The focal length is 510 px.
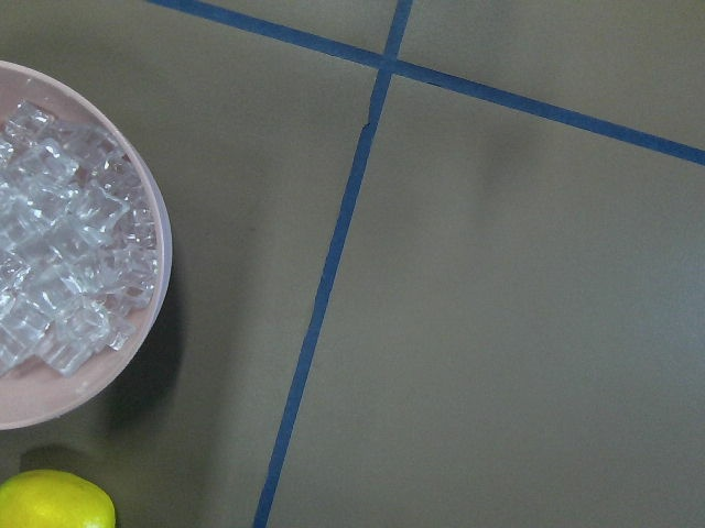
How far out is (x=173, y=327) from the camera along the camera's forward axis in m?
0.376

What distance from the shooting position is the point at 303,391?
383 millimetres

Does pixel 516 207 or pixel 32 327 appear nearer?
pixel 32 327

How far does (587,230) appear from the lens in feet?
1.231

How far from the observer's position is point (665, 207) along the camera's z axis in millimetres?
375

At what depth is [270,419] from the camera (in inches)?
15.16

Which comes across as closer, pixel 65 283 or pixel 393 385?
pixel 65 283

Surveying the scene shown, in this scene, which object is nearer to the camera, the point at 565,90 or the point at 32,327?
the point at 32,327

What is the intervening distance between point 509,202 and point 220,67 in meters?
0.228

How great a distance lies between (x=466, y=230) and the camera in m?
0.374

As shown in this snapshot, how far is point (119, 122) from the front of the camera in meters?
0.360

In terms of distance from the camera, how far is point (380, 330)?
38.0 centimetres

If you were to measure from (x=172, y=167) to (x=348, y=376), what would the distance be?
0.655ft

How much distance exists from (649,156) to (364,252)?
0.720 feet

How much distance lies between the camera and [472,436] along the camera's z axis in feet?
1.278

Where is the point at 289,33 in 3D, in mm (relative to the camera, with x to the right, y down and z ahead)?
(-45, -161, 357)

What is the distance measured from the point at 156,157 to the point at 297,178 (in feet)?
0.332

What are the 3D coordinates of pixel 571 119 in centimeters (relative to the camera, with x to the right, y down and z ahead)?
(15.6, -10.3, 36.7)

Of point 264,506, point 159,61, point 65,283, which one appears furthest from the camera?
point 264,506

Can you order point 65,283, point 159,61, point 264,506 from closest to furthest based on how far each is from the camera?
point 65,283
point 159,61
point 264,506

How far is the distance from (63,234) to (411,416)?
10.62 inches

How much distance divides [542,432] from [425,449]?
9.0 centimetres

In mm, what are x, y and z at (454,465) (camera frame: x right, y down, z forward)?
(77, 157, 392)
